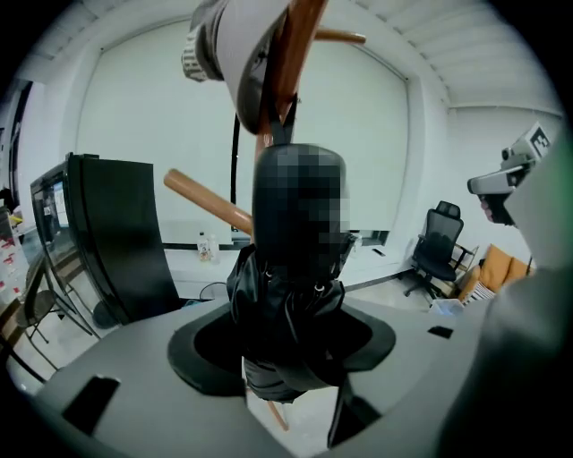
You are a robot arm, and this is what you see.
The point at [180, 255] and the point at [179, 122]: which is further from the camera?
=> the point at [180, 255]
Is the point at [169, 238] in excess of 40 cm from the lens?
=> yes
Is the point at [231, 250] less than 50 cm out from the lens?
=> no
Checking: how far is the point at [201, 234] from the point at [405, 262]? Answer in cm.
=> about 216.5 cm
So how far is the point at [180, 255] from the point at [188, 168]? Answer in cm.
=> about 65.4 cm
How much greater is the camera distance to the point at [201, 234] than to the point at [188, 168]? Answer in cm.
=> about 16.6 cm
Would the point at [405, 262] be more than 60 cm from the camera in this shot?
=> yes
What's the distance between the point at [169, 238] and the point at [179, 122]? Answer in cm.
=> about 82.6 cm
